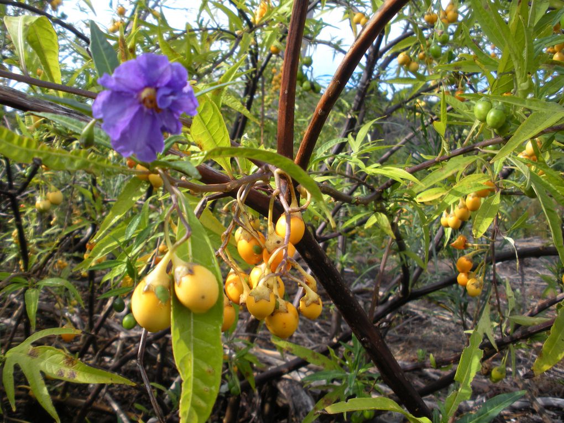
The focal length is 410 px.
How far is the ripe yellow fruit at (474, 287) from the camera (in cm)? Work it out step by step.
Edge pixels: (474, 277), (474, 297)
Physical size ≈ 2.4 cm
Size in the image = 297 - 277 = 20 px
Distance = focal length · physical size / size in the image = 410 · 2.4 / 20 = 49.2 cm
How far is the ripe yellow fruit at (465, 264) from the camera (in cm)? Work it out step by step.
Edge pixels: (464, 256), (464, 273)
Physical size ≈ 2.1 cm
Size in the image = 273 - 256 = 17 px
Distance = focal length · physical size / size in the image = 410 · 2.1 / 17 = 50.6 cm
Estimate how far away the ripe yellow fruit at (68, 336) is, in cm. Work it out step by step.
Edge pixels: (67, 324), (67, 342)
Physical size ≈ 2.7 cm
Size in the image = 342 - 324 = 18 px
Distance = focal length · physical size / size in the image = 410 · 2.7 / 18 = 61.5 cm
